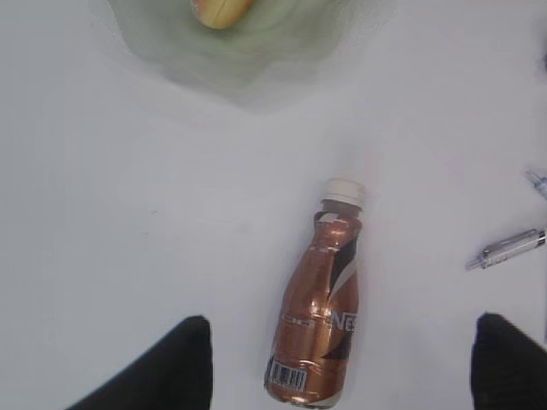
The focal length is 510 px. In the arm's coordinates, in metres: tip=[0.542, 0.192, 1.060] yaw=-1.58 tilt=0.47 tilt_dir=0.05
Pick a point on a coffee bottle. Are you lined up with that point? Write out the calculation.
Coffee bottle: pixel (316, 322)
Where the gripper would land: (346, 295)
Gap right in the picture ≈ -0.021 m
Gap up in the picture ≈ -0.018 m
Picture right, in the arm's axes = (cos(yaw), sin(yaw)) = (cos(-1.58), sin(-1.58)) = (-0.009, -1.000)
Picture up, in the arm's axes = (-sin(yaw), cos(yaw)) = (1.000, -0.009)
Move = gap right × picture right + gap up × picture up = -0.021 × (-0.009, -1.000) + (-0.018) × (1.000, -0.009) = (-0.018, 0.021) m
Target = tip + move = (0.542, 0.192) + (-0.018, 0.021) = (0.524, 0.213) m
Distance to move = √((-0.018)² + 0.021²) = 0.028 m
Lined up (within 0.02 m)? 0.028 ≥ 0.02, so no
